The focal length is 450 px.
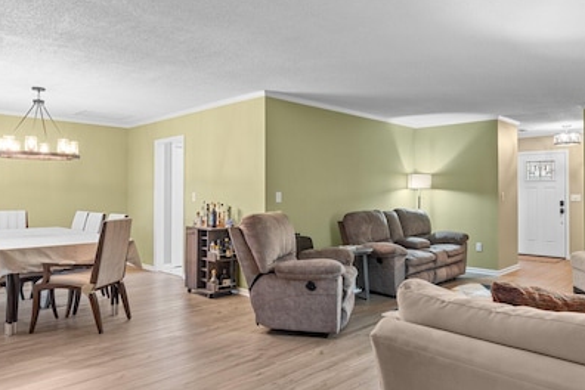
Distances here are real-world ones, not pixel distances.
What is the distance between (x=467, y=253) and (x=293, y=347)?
4463mm

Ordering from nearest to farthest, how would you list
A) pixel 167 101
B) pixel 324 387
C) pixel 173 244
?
pixel 324 387, pixel 167 101, pixel 173 244

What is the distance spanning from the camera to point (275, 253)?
4.25 metres

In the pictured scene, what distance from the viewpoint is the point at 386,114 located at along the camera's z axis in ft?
22.3

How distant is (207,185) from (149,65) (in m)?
2.25

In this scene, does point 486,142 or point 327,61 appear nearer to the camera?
point 327,61

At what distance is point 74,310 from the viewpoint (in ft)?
16.3

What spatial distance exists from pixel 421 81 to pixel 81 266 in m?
4.01

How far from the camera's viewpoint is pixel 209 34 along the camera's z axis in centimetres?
352

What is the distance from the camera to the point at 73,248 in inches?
180

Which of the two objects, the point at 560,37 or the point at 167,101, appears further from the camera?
the point at 167,101

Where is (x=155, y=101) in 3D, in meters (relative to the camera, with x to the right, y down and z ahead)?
(-1.76, -1.23, 6.09)

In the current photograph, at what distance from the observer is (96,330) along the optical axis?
14.2 feet

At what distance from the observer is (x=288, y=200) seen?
5668 millimetres

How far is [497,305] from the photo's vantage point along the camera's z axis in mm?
1573

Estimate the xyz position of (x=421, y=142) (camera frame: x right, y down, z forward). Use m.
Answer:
(2.32, -0.94, 7.83)

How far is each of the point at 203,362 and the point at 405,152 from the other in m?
5.36

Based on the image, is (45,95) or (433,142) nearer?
(45,95)

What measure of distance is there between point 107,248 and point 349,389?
2.59 metres

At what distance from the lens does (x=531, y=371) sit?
129 centimetres

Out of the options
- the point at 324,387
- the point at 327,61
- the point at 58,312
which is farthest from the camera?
the point at 58,312

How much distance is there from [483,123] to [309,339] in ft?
16.0

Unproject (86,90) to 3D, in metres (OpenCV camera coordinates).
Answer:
(-2.39, -1.23, 5.54)
